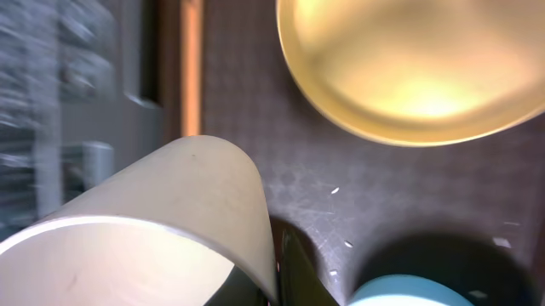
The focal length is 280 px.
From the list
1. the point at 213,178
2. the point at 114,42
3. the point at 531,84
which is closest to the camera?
the point at 213,178

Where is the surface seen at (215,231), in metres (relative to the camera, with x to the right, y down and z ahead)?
(-0.012, 0.018, 0.063)

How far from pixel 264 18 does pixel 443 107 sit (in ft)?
0.464

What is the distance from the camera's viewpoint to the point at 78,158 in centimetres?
21.6

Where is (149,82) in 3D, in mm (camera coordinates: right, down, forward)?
(-114, -66, 259)

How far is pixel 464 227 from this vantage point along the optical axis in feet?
0.590

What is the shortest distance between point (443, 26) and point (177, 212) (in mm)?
188

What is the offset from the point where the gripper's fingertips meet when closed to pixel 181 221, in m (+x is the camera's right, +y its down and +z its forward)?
(-0.019, -0.019, -0.033)

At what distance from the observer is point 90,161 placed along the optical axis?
22.5 centimetres

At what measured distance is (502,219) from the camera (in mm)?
171

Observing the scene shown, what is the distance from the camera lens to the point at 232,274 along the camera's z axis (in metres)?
0.063

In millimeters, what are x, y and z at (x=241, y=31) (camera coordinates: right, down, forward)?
(-23, -97, 221)

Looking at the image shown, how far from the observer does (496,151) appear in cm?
16.8

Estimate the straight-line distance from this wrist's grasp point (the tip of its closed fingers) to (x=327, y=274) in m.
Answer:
0.150

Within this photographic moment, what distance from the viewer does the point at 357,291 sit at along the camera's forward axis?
0.702 ft

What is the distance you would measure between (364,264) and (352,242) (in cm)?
1.9

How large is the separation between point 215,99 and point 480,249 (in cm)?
22.3

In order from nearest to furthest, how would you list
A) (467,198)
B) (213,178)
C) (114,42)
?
(213,178), (467,198), (114,42)

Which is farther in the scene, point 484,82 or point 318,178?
point 318,178

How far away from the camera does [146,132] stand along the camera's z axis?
26.4 cm

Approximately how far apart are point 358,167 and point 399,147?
3.1 centimetres

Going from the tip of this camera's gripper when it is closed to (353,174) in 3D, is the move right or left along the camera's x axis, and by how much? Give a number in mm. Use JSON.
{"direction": "right", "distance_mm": 62}

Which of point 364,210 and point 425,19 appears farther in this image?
point 364,210

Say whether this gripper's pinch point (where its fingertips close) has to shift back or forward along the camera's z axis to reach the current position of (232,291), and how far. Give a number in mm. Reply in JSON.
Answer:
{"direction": "back", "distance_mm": 38}

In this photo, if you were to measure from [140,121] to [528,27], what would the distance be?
0.285m

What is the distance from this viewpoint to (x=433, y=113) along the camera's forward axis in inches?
6.89

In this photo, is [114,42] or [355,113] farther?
[114,42]
